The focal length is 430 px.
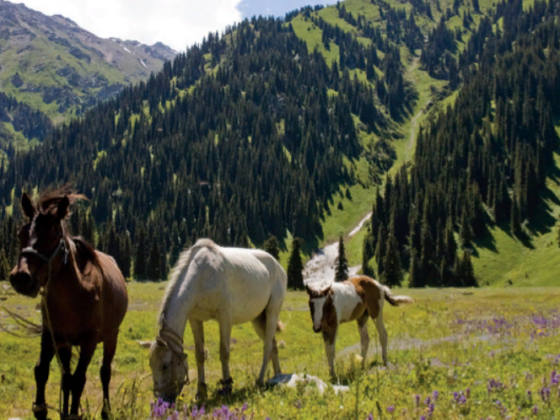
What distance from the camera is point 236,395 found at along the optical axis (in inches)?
347

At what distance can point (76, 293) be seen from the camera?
6181mm

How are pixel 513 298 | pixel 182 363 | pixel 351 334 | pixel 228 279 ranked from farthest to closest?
pixel 513 298, pixel 351 334, pixel 228 279, pixel 182 363

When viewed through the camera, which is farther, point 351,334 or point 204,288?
point 351,334

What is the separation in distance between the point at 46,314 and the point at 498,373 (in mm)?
9022

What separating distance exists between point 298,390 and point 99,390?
7535 mm

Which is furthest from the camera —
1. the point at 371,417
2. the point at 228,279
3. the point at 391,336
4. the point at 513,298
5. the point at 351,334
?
the point at 513,298

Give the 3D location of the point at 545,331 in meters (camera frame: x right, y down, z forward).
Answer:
(9.77, 4.52, 16.69)

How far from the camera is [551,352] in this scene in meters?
11.9

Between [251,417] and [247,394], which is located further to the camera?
[247,394]

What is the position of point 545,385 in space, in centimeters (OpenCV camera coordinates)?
(455, 304, 778)

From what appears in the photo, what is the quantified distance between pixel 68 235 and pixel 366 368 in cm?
925

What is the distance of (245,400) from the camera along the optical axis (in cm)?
833

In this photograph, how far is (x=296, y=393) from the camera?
28.0 ft

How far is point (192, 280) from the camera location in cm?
847

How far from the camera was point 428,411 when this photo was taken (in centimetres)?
670

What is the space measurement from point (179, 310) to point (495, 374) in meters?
6.79

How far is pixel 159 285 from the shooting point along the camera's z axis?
72.4m

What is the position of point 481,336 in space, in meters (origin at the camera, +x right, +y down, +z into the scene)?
(8.08, 5.12, 17.97)

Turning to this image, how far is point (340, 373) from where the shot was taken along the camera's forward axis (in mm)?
11479

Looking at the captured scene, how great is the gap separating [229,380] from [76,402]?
3516 millimetres

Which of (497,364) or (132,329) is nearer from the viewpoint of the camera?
(497,364)

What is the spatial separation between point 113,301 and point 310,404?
3.94m
